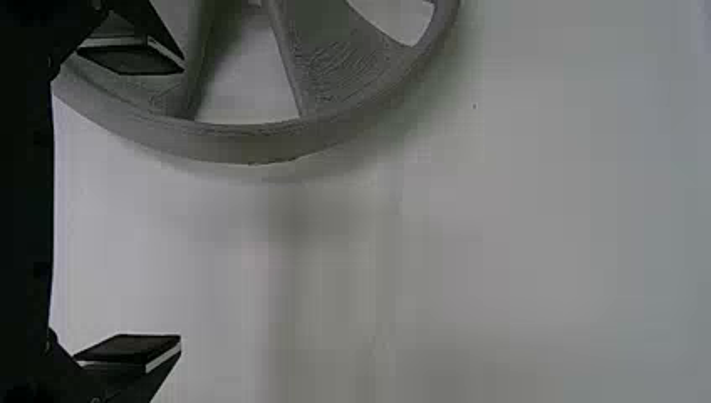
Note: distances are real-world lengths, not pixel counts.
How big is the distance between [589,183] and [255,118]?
0.25 m

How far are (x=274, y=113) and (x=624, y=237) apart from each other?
270 mm

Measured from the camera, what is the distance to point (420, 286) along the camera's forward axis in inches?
9.43

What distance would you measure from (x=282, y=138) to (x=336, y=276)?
0.304 feet

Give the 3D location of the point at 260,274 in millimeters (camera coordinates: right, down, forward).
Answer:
(-60, 43, 225)

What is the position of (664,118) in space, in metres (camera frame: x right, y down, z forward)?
(0.251, -0.071, 0.292)

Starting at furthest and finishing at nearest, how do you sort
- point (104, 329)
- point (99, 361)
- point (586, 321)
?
1. point (586, 321)
2. point (104, 329)
3. point (99, 361)

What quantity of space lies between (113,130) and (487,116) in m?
0.24

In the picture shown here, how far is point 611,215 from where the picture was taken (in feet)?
0.89

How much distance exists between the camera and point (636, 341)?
0.26m

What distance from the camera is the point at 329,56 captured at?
232 mm

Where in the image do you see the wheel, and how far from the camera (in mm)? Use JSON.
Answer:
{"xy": [243, 143], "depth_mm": 194}

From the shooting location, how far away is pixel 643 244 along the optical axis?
269 mm

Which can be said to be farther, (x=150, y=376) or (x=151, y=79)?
(x=151, y=79)

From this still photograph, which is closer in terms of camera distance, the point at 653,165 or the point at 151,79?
the point at 151,79

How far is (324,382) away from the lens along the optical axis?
0.725 feet

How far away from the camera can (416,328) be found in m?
0.23

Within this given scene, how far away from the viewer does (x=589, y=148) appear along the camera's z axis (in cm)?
27.7
